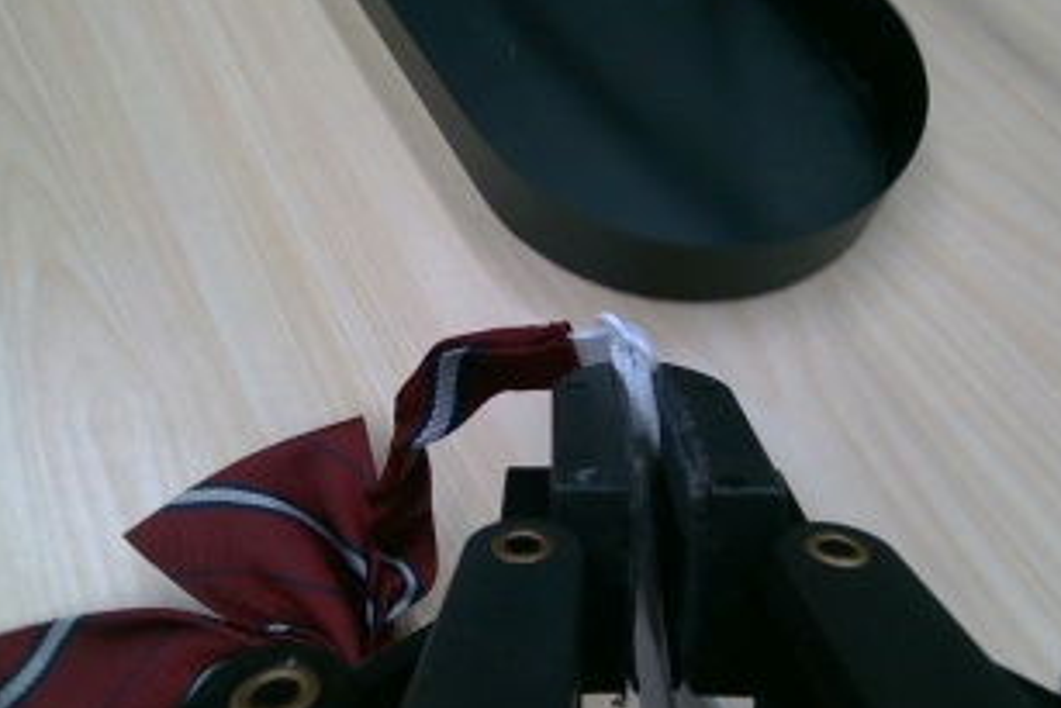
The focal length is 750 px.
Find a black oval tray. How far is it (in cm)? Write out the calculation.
Pixel: (675, 98)
Edge pixels: (444, 127), (921, 127)
Size in pixels = 921 - 444 = 477 px
Actual size ≈ 15.8 cm
Depth = focal length × actual size / size in pixels = 750 × 15.8 / 477 = 24.8 cm
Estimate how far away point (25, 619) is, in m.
0.180
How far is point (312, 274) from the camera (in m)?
0.230
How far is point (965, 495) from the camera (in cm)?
21.0
